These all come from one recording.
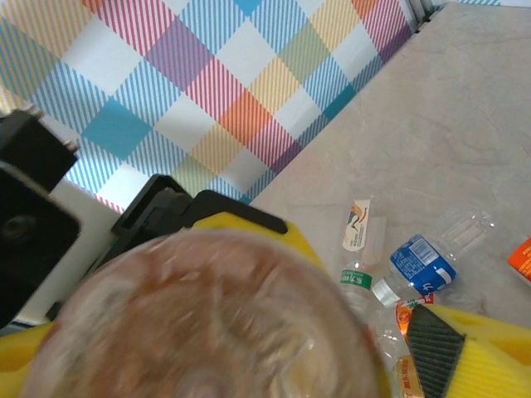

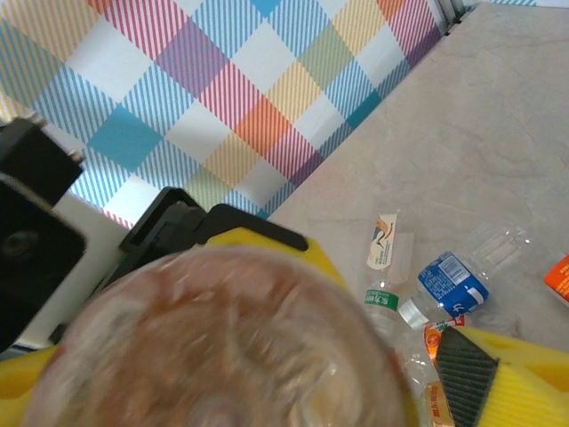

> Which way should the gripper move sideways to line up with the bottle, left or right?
right
